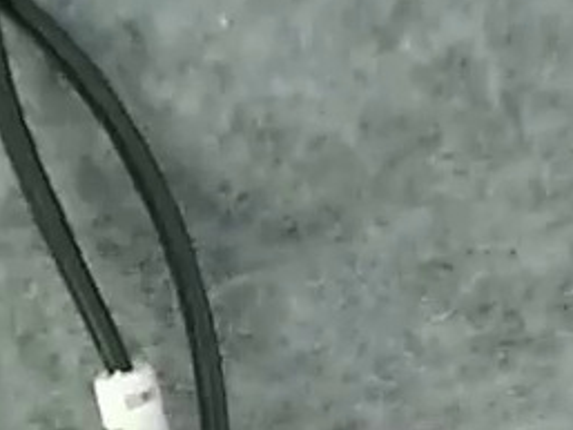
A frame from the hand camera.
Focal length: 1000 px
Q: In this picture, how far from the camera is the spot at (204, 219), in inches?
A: 5.2 inches
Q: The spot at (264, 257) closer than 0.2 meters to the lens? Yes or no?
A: yes
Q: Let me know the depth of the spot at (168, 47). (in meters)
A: 0.130 meters
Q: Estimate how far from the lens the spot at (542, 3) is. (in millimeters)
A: 136 millimeters
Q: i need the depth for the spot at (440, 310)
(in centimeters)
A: 13.8 centimeters
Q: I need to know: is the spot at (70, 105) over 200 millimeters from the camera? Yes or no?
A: no
